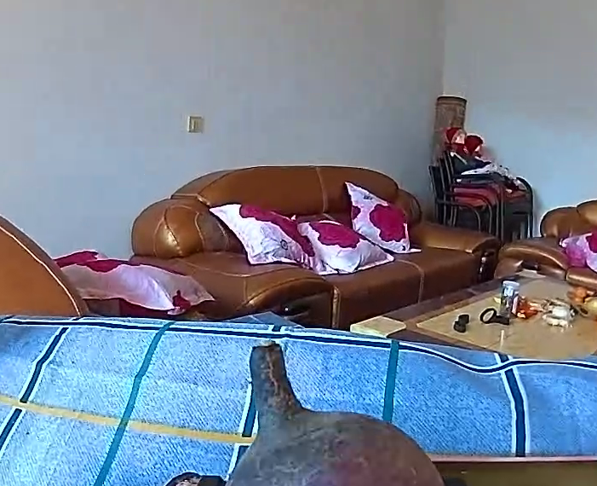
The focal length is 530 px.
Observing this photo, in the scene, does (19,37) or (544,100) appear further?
(544,100)

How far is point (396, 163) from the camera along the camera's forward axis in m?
3.970

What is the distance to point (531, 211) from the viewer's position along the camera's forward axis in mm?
3889

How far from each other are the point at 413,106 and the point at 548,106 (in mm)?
1096

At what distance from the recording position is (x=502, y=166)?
4072 mm

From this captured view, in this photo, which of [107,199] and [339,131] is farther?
[339,131]

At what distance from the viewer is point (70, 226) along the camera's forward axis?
226.5 centimetres

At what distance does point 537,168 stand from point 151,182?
2964 millimetres

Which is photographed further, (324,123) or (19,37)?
(324,123)

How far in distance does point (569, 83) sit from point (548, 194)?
0.945 meters

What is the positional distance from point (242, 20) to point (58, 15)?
1.091 m

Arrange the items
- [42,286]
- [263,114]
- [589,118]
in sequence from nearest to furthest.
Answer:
[42,286], [263,114], [589,118]

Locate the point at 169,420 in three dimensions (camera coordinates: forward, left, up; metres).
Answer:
(0.291, 0.078, -0.103)

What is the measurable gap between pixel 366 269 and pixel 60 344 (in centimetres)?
219.6

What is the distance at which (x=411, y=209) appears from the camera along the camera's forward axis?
356.8 cm

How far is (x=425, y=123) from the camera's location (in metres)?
4.220

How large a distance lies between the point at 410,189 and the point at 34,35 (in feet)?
9.766

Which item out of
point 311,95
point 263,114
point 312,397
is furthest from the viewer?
point 311,95

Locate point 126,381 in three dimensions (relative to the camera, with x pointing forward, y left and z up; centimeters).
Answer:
(31.3, 11.1, -8.4)

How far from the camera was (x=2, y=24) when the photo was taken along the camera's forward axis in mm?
1892

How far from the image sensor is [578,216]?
3353mm

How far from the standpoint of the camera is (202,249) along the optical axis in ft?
7.635

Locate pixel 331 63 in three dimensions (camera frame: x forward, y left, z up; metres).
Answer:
(3.380, -0.206, 1.215)
